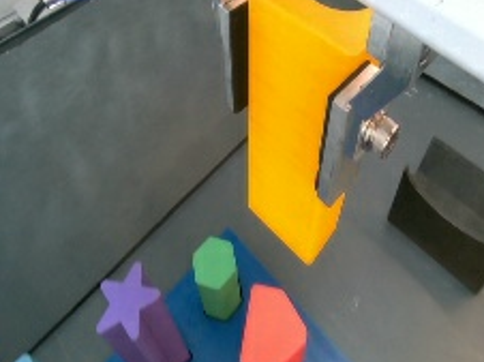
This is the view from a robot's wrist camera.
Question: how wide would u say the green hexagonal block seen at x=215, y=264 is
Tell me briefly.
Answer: Best guess: 3.5 centimeters.

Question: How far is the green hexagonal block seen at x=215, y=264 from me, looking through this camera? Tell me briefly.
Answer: 29.6 centimeters from the camera.

